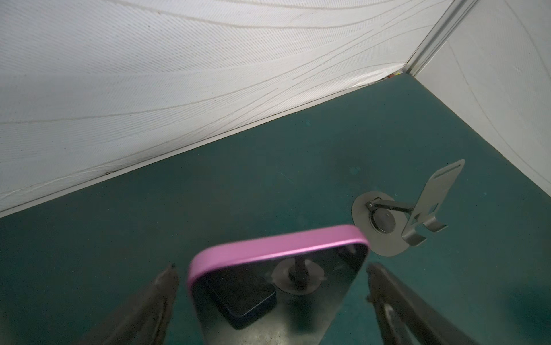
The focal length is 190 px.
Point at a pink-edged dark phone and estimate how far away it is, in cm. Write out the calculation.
Pixel: (268, 286)
Edges: (194, 306), (353, 280)
Span in the image = sqrt((353 - 194)**2 + (306 - 280)**2) = 161 px
True span ~ 6.8 cm
Depth = focal length * true span / span in the image = 190 * 6.8 / 161 = 8.0 cm
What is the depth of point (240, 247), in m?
0.068
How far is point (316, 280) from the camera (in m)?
0.082
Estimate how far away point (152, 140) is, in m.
0.254
